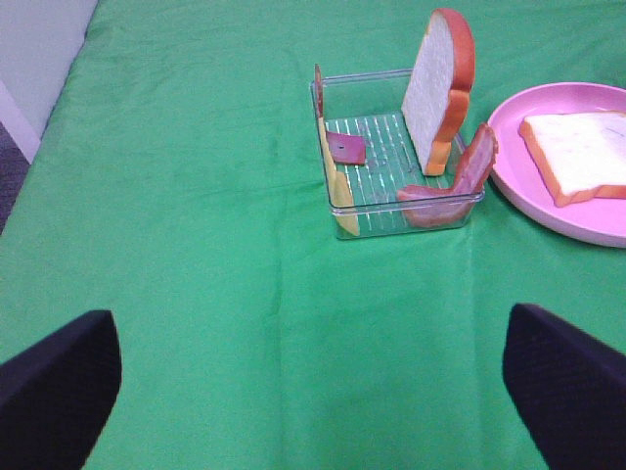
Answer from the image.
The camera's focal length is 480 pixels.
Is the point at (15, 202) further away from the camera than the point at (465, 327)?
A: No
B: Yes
B
